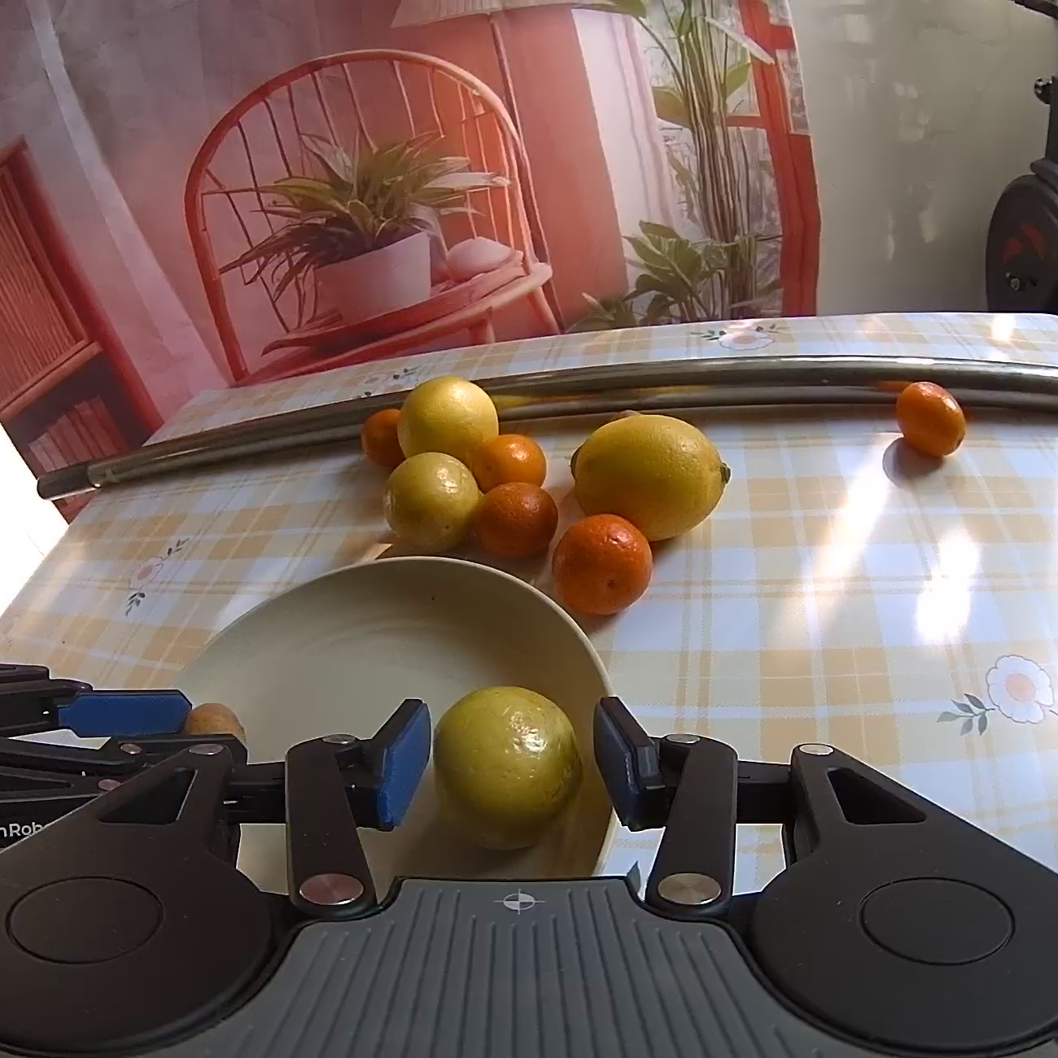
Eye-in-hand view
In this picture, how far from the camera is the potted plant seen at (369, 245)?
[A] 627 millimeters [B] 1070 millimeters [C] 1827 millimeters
[A] 627 millimeters
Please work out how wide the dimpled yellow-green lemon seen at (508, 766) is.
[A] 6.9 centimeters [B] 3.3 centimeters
[B] 3.3 centimeters
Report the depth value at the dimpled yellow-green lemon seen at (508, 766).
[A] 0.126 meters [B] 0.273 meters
[A] 0.126 meters
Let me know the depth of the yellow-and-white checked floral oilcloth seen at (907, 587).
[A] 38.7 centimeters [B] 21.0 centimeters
[B] 21.0 centimeters
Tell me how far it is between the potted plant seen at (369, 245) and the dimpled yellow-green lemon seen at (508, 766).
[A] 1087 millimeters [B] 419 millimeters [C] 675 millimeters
[C] 675 millimeters
